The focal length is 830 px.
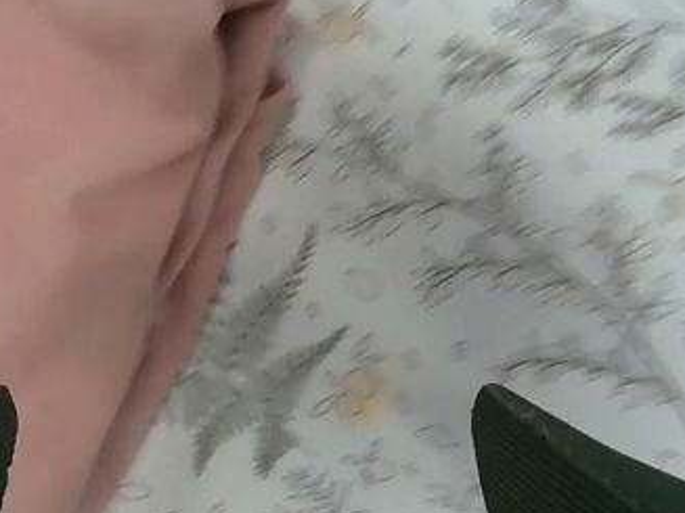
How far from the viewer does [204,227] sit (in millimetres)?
212

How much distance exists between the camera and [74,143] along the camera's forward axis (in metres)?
0.196

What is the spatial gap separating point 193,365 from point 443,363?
6.8 centimetres

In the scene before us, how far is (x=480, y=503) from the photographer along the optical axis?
0.219 meters

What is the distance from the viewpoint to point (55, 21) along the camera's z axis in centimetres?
19.3

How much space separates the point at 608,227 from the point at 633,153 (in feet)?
0.060

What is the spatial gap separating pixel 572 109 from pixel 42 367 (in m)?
0.146

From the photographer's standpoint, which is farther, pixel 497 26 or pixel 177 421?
pixel 177 421

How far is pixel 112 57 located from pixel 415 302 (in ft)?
0.318

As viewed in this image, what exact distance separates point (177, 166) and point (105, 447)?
8.3 cm

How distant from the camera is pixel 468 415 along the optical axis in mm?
218

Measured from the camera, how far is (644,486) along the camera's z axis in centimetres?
9.9

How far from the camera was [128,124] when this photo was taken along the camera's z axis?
0.632ft

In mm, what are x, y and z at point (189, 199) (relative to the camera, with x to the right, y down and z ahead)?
(-38, -14, 202)

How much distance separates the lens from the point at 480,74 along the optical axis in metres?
0.209

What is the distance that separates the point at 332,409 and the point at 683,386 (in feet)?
0.288

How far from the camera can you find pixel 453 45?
0.210 meters

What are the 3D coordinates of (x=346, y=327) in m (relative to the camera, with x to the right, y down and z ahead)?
(0.001, 0.019, 0.220)

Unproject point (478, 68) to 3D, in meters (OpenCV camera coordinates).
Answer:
(0.033, -0.046, 0.209)
